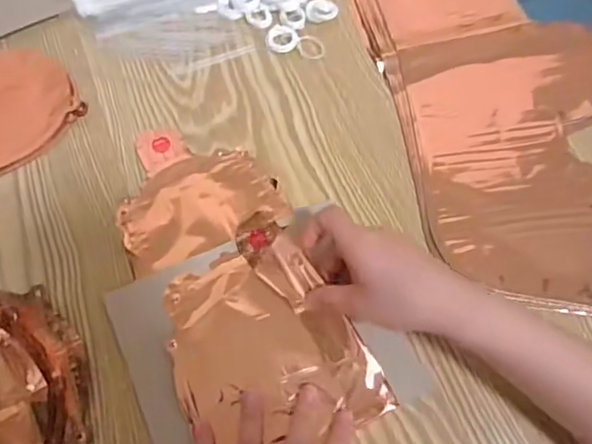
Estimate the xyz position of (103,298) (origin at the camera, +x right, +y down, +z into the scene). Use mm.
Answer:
(-147, 59, 407)

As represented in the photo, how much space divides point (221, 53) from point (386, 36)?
0.151 m

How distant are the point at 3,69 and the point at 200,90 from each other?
18.0 cm

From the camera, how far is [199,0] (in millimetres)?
519

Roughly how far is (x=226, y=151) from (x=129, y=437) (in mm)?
234

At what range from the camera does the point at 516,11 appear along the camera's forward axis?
52.9 centimetres

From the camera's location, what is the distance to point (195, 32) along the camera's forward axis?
1.667 ft

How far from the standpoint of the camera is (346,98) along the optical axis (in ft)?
1.584

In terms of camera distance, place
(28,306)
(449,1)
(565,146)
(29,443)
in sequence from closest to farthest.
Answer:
(29,443)
(28,306)
(565,146)
(449,1)

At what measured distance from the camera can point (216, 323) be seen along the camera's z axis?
39.4 cm

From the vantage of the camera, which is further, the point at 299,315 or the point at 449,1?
the point at 449,1

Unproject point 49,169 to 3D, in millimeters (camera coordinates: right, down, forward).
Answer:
(-208, -44, 451)

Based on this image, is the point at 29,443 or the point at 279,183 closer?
the point at 29,443

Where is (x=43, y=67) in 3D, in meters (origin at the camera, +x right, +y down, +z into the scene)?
(-0.229, -0.139, 0.486)

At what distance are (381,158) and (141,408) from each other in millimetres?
271

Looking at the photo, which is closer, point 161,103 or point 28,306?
point 28,306

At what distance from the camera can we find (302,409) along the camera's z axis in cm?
36.7

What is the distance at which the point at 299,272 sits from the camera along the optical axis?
1.313 feet

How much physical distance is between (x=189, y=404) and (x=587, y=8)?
50.4 cm

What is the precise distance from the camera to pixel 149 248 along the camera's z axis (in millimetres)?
421

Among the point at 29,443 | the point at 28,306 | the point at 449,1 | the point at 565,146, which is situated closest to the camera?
the point at 29,443

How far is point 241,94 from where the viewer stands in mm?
483

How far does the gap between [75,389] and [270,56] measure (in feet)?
1.067
